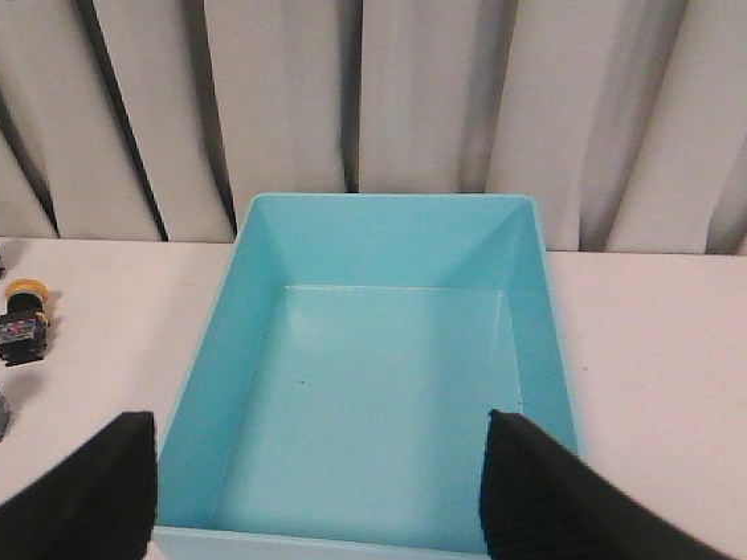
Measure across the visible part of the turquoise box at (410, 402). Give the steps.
Real size ≈ 23.2 cm
Edges: (187, 380), (572, 419)
Apparent size = √((572 − 187)² + (419 − 380)²) = 387 px
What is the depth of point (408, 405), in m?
0.51
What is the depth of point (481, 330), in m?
0.56
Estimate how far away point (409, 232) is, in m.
0.56
